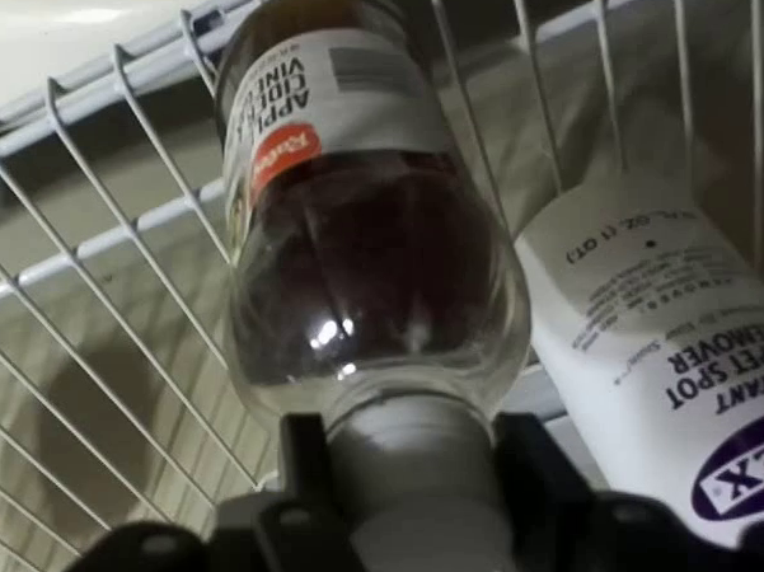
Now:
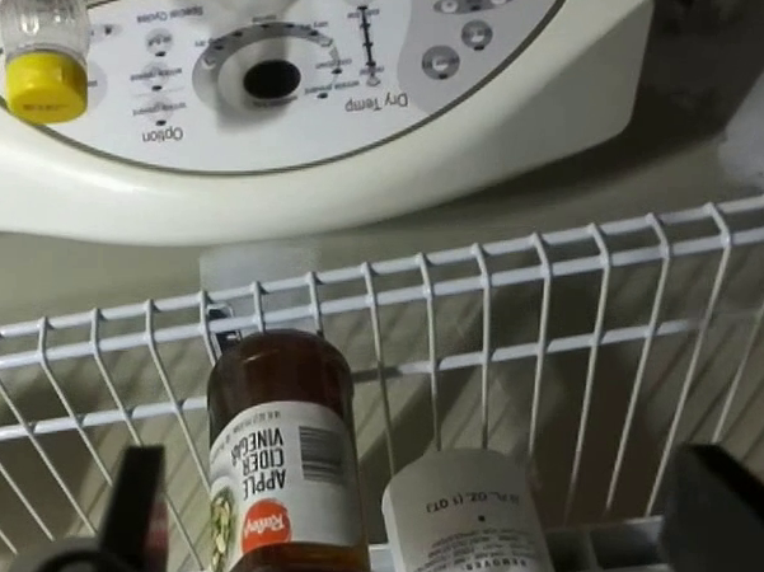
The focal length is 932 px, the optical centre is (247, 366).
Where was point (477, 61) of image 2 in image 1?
out of view
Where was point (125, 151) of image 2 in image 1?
out of view
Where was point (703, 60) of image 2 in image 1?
out of view
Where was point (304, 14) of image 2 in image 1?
out of view
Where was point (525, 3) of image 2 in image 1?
out of view
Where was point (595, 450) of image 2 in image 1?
out of view
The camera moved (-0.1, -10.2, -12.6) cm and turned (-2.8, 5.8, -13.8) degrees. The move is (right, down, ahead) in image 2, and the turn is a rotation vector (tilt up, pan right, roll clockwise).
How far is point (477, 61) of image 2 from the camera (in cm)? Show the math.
Same point in image 1: out of view, so can't triangulate
Depth ≈ 54.0 cm
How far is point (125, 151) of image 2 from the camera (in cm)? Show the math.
Same point in image 1: out of view, so can't triangulate
Depth ≈ 55.3 cm
